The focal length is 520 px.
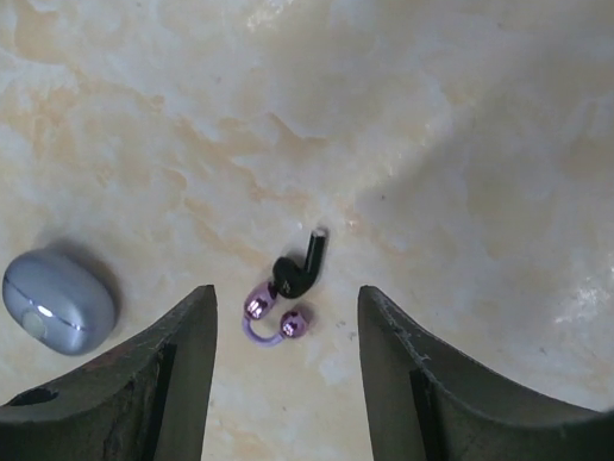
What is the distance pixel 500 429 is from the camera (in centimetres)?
4.7

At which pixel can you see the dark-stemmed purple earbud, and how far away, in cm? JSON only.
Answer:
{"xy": [290, 278], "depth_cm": 21.6}

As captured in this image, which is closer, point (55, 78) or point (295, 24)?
point (295, 24)

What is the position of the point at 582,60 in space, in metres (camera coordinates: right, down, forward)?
(0.089, -0.055, 0.166)

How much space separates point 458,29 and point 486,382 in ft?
0.452

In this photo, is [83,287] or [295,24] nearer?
[295,24]

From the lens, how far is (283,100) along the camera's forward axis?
8.20 inches

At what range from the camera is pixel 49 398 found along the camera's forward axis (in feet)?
0.228

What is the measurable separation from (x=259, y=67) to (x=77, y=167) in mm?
115

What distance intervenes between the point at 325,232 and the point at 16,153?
0.179 meters

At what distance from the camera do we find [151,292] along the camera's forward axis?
259mm

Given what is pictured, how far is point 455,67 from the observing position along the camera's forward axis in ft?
0.594

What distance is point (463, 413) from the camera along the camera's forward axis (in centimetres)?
6.1

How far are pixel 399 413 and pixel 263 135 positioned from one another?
14.8cm

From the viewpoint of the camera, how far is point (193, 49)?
219mm

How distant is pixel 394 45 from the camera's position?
0.614 ft

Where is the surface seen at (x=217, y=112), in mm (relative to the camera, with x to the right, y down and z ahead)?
(-39, -51, 221)

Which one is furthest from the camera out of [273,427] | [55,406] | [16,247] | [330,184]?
[16,247]
